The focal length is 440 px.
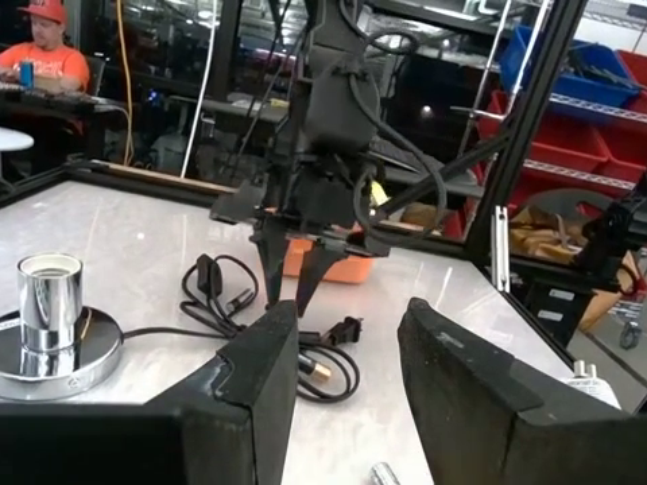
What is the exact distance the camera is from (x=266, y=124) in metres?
1.024

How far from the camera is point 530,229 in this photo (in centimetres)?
145.2

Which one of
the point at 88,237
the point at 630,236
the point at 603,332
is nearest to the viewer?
the point at 88,237

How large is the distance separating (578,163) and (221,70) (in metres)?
1.849

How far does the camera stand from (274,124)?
101.3 cm

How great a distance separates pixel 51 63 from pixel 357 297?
274.8cm

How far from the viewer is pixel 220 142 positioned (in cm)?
109.3

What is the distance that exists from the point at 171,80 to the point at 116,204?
8.961ft

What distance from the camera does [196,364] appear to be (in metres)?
0.351

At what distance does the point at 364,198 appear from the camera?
383mm

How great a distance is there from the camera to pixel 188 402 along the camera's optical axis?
2.24 inches

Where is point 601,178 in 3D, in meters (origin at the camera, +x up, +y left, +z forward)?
(0.312, -1.352, 2.200)

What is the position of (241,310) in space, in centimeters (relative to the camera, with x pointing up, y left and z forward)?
(-7.1, 8.5, 44.8)

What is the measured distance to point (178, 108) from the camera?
304.4 centimetres

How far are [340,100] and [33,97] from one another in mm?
1987

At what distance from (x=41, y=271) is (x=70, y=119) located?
1942mm

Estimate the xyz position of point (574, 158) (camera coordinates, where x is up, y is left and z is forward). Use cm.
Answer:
(40.5, -120.3, 216.5)

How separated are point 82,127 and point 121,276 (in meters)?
2.006

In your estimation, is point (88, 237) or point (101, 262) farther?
point (88, 237)

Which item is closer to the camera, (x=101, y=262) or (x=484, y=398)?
(x=484, y=398)

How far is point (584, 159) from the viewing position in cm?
216.8

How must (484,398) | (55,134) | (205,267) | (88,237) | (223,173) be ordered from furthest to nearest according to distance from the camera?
(55,134) → (223,173) → (88,237) → (205,267) → (484,398)

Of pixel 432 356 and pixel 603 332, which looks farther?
pixel 603 332
